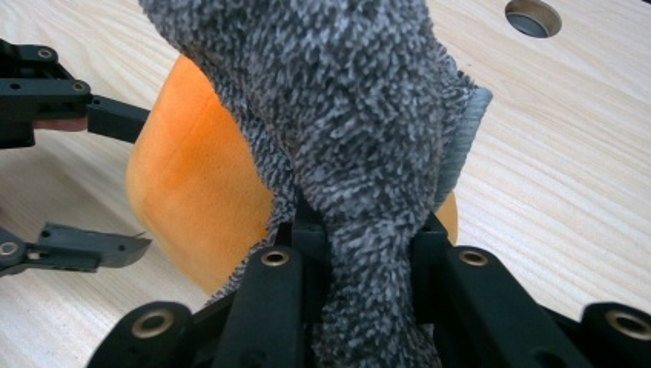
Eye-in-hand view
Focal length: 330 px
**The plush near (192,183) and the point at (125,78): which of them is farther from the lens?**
Probably the point at (125,78).

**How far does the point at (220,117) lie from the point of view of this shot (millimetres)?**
The camera is 116 mm from the point at (220,117).

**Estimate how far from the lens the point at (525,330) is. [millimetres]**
Somewhere near 53 mm.

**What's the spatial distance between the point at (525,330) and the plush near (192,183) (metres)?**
Somewhere around 0.121 m.

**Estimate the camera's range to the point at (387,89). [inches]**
Approximately 2.9 in.

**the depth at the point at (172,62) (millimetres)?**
251 mm, roughly.

